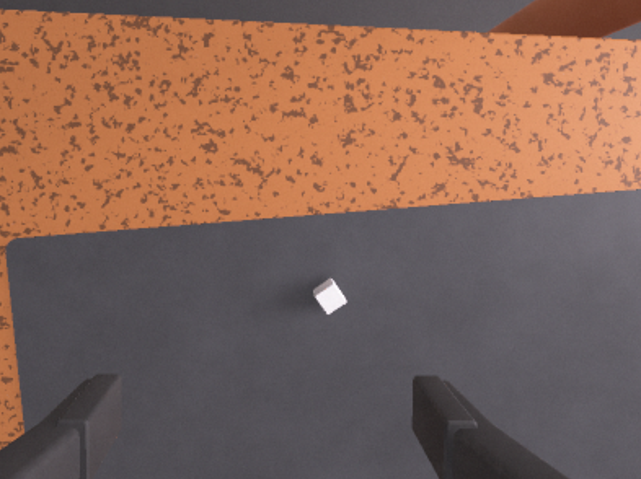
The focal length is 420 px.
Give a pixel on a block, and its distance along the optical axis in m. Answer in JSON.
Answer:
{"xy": [328, 295], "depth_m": 0.354}

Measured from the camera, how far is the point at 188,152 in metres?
0.342

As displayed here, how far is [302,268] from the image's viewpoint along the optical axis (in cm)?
36.7

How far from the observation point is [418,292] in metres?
0.380

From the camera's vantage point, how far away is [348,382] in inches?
15.29

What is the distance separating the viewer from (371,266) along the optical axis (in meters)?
0.372

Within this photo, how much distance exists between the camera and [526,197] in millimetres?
375

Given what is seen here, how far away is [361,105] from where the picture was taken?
0.349 meters

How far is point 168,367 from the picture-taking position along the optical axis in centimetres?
37.2
